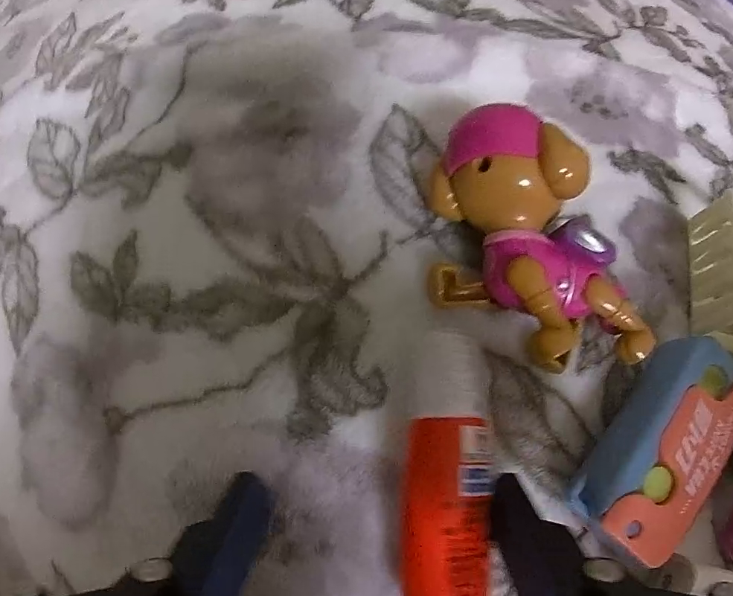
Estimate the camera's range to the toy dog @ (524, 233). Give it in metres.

roughly 0.116 m

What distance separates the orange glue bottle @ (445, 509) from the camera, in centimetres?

roughly 9.6 cm

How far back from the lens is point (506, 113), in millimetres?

roughly 115 mm

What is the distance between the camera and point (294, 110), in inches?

roughly 6.1 in

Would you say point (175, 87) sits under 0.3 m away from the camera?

yes

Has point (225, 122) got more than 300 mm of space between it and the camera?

no

